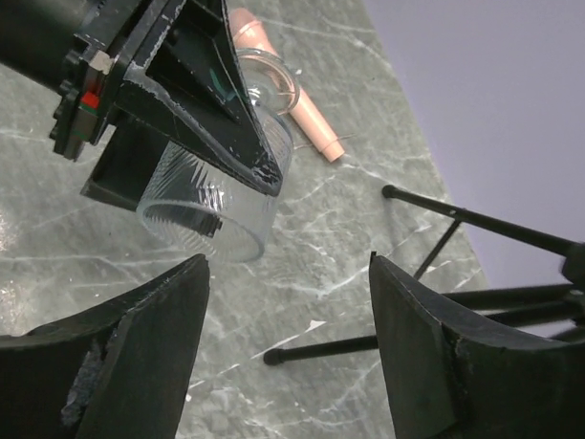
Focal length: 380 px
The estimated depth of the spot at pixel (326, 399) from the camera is 443 mm.
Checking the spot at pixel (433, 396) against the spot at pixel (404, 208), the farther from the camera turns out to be the spot at pixel (404, 208).
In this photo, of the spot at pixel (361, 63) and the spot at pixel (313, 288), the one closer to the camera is the spot at pixel (313, 288).
